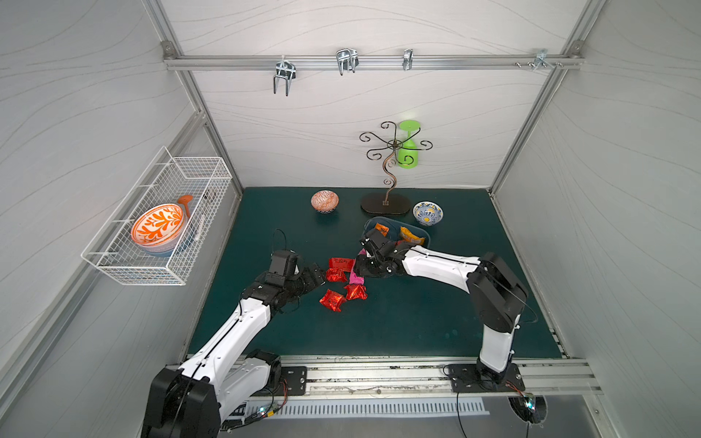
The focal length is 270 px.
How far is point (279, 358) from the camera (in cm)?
69.4
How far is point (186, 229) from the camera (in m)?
0.606
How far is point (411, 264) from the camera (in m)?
0.637
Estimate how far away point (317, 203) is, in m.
1.168
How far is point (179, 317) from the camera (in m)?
0.841
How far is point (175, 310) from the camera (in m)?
0.827
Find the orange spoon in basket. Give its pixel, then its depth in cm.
(186, 199), 76.0 cm
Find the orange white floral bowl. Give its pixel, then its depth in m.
(158, 229), 0.653 m
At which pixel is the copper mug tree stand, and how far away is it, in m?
(385, 203), 1.171 m
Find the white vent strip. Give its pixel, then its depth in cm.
(284, 408), 71.6 cm
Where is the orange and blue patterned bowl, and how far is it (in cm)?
(324, 201), 117.7 cm
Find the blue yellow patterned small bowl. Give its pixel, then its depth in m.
(430, 213), 1.135 m
